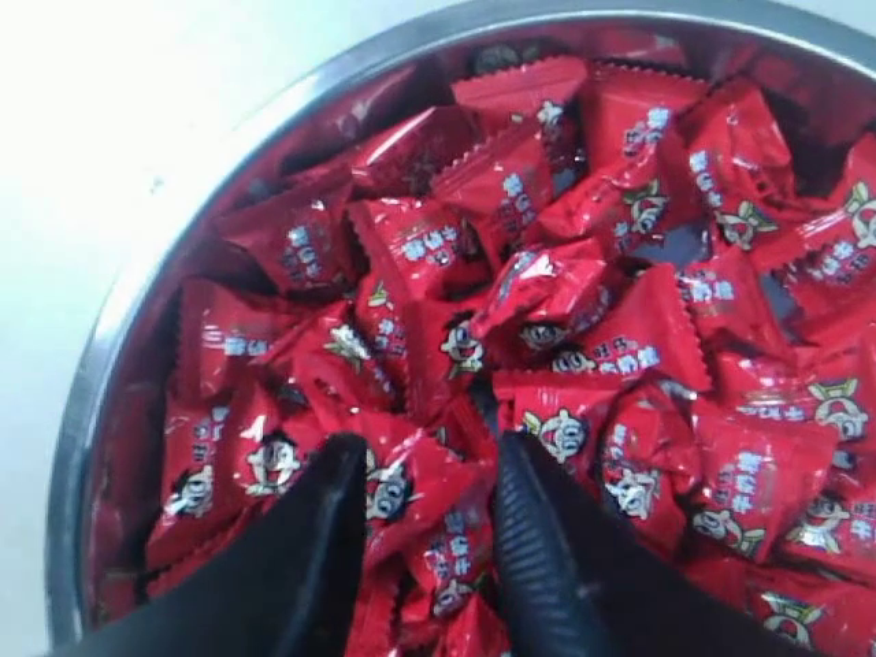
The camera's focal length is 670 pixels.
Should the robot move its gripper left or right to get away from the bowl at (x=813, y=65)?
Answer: Left
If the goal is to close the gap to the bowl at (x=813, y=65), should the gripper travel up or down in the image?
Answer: Up
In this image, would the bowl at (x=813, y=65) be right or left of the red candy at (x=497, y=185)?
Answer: Right
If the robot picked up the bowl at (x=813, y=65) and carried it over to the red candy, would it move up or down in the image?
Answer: Down
